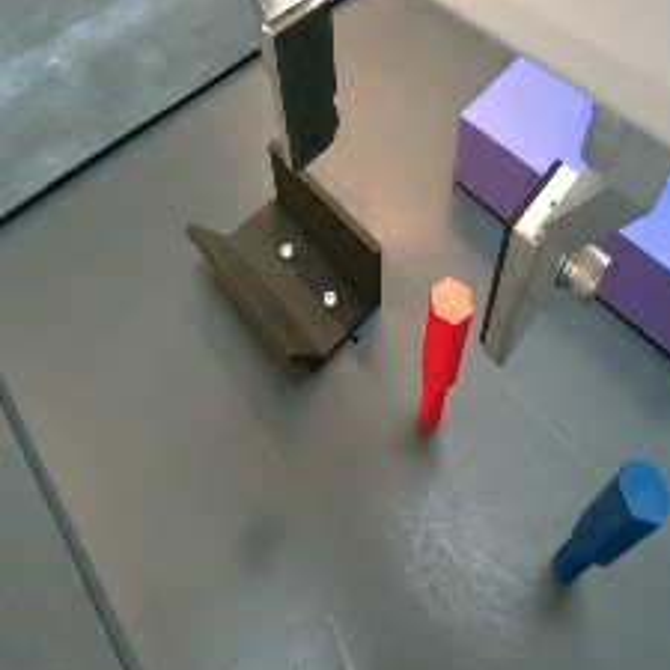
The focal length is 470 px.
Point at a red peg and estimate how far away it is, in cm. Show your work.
Position in the image: (451, 308)
Edge pixels: (424, 350), (460, 356)
Span in the image = sqrt((460 - 424)**2 + (356 - 350)**2) = 36 px
Real span ~ 1.9 cm
Depth = focal length * real span / span in the image = 470 * 1.9 / 36 = 24.8 cm
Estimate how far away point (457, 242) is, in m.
0.386
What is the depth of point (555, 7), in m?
0.065
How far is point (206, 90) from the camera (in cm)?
47.2
